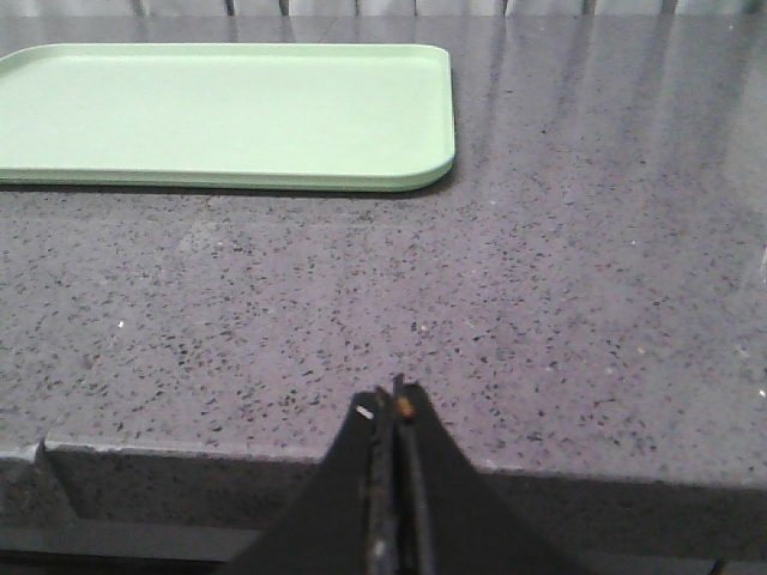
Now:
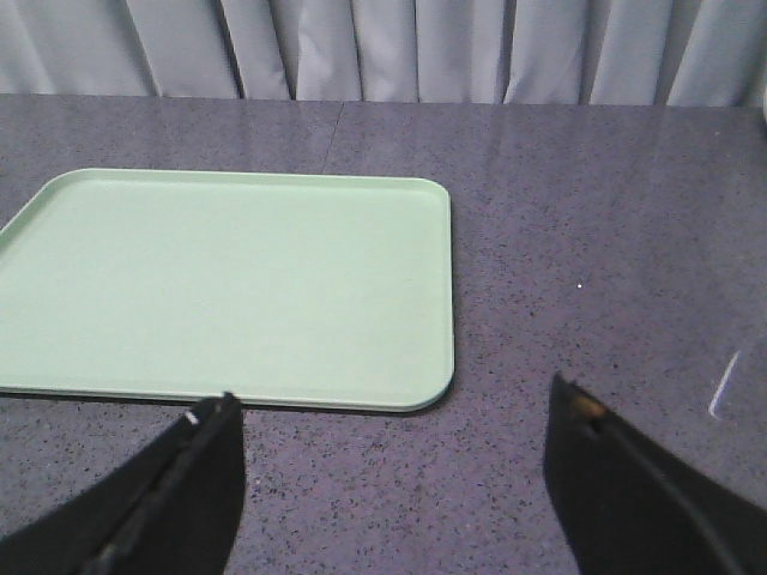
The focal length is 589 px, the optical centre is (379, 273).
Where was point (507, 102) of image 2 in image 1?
[508, 14]
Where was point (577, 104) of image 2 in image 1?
[581, 14]
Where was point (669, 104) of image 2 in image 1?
[677, 13]
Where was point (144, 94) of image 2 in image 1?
[131, 14]
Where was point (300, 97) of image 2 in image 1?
[292, 13]
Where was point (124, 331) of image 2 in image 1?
[79, 142]
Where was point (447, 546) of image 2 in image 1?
[449, 287]
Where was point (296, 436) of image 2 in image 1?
[269, 213]
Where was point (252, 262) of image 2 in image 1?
[230, 100]
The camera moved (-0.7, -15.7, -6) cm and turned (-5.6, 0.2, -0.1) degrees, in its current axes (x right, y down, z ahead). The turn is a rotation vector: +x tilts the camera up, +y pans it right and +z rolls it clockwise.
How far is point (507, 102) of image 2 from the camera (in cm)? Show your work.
In image 1: (508, 14)
Lens distortion: small
With the camera's turn undone = (508, 14) rotated by (5.6, -0.2, 0.1) degrees = (513, -58)
Parallax in y = -58 − 102 = -160 px
Pixels from centre = -58 − 273 = -331 px
Depth = (focal length × move down − pixels from centre × move ahead) ÷ parallax = (589 × (-15.7) − (-331) × (-6)) ÷ (-160) = (-9247.3 − 1986) ÷ (-160) = -11233.3 ÷ (-160) = 70.2 cm
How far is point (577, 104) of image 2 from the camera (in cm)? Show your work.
In image 1: (581, 14)
Lens distortion: small
With the camera's turn undone = (581, 14) rotated by (5.6, -0.2, 0.1) degrees = (589, -57)
Parallax in y = -57 − 104 = -161 px
Pixels from centre = -57 − 273 = -330 px
Depth = (focal length × move down − pixels from centre × move ahead) ÷ parallax = (589 × (-15.7) − (-330) × (-6)) ÷ (-161) = (-9247.3 − 1980) ÷ (-161) = -11227.3 ÷ (-161) = 69.7 cm
